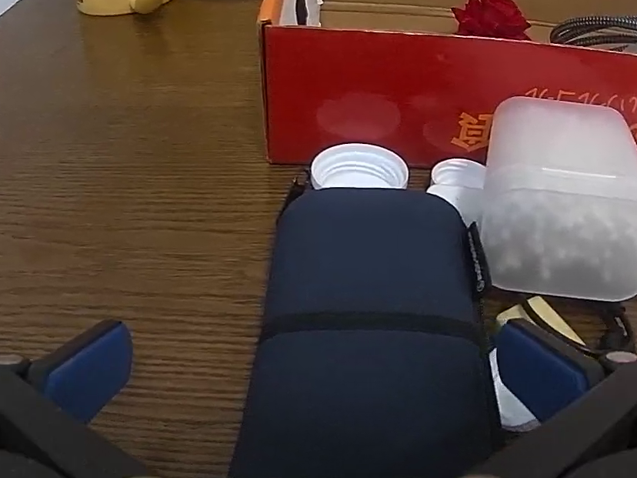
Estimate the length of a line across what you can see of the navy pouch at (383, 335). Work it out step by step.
Actual size ≈ 6.6 cm
Endpoints: (261, 334), (484, 336)
Size in the image = sqrt((484 - 261)^2 + (336 - 334)^2) = 223 px
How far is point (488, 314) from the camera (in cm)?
19.8
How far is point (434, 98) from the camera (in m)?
0.24
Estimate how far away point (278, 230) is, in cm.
20.5
